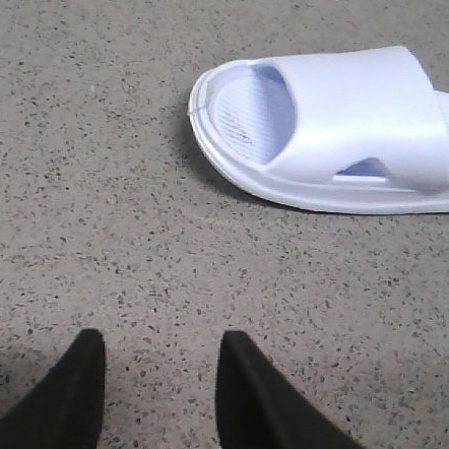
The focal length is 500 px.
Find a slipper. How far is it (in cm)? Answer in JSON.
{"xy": [346, 132], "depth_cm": 25.0}
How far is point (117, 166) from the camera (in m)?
0.259
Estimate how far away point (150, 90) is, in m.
0.294
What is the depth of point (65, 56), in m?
0.289
